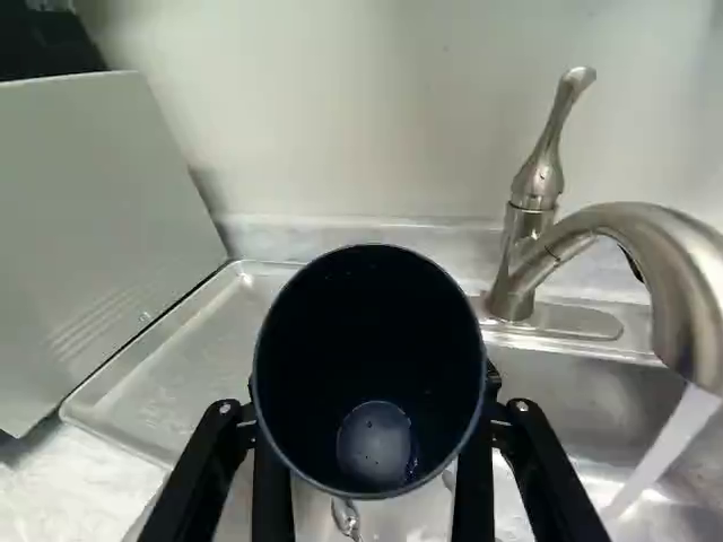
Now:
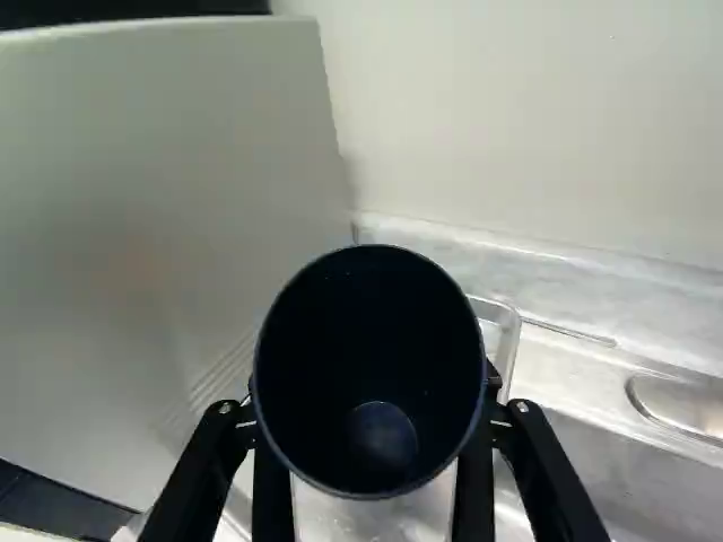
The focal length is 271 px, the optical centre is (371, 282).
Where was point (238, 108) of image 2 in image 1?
[79, 134]
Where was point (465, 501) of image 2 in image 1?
on the gripper
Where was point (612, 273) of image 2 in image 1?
[395, 230]
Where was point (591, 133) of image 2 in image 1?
[350, 138]
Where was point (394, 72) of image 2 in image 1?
[222, 106]
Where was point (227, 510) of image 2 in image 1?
[91, 429]
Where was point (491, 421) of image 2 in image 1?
on the gripper
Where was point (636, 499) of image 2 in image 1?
hidden
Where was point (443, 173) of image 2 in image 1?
[277, 175]
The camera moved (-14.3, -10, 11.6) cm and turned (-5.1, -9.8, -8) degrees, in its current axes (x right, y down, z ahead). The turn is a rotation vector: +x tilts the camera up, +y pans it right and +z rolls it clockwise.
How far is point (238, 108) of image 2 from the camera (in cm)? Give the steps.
In image 1: (79, 134)
Lens distortion: too large to triangulate
Estimated depth ≈ 20.0 cm
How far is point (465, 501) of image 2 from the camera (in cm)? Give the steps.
In image 1: it moves with the camera, so can't triangulate
Estimated depth ≈ 8.5 cm
